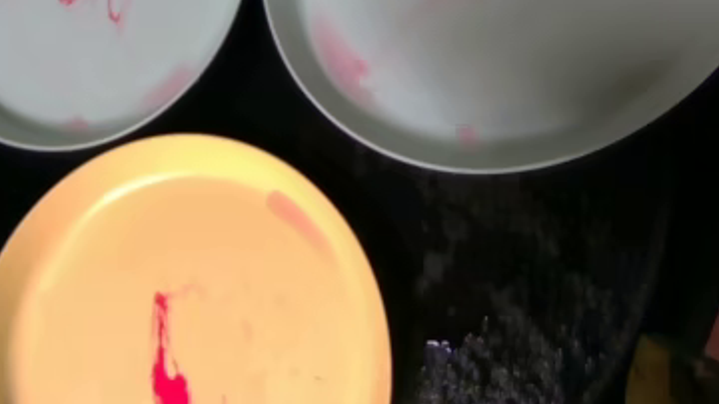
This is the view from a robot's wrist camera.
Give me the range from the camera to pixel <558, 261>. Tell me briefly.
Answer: From the lens, pixel <558, 261> is about 0.242 m away.
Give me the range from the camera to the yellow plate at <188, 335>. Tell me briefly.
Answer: From the lens, the yellow plate at <188, 335> is about 0.264 m away.
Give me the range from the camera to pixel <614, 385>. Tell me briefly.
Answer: From the lens, pixel <614, 385> is about 0.233 m away.
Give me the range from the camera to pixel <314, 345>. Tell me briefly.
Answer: From the lens, pixel <314, 345> is about 0.250 m away.
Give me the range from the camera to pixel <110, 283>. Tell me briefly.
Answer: From the lens, pixel <110, 283> is about 0.275 m away.
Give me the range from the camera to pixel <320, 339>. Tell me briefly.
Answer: From the lens, pixel <320, 339> is about 0.249 m away.
